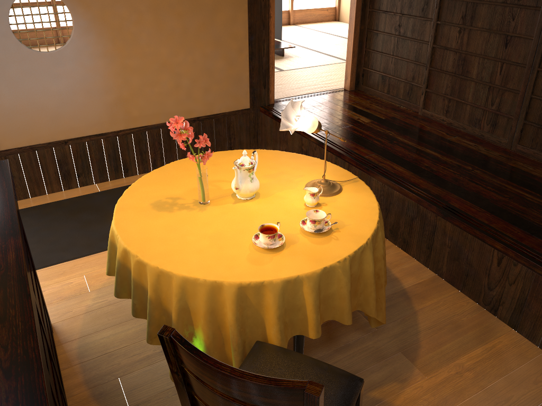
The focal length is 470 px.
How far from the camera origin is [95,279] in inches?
114

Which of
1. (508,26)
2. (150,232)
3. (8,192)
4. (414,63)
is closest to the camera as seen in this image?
(8,192)

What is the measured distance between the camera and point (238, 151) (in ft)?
9.57

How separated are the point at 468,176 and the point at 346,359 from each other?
1581mm

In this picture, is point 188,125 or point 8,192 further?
point 188,125

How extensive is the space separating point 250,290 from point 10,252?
0.84m

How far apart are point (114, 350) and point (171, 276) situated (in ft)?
2.70

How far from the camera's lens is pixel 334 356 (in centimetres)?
236

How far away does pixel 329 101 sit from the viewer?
469 cm

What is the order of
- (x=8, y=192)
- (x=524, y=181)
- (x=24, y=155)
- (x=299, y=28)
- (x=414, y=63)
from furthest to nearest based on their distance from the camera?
(x=299, y=28)
(x=414, y=63)
(x=24, y=155)
(x=524, y=181)
(x=8, y=192)

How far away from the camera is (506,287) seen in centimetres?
250

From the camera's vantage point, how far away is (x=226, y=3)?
3.97 m

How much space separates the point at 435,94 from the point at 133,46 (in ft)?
8.50

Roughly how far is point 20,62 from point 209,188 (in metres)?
1.98

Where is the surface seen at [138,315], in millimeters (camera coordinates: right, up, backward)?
(-583, -556, -2070)

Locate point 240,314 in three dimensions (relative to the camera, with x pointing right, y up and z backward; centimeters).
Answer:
(-12, -49, -183)

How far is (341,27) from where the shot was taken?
882cm

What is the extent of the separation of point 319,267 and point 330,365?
1.21 ft

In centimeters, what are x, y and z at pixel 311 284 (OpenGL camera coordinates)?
(16, -38, -185)

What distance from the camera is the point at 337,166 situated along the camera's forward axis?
107 inches

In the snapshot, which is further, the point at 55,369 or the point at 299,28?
the point at 299,28

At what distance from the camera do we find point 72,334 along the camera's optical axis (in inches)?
97.9

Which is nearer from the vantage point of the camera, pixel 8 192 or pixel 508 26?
pixel 8 192
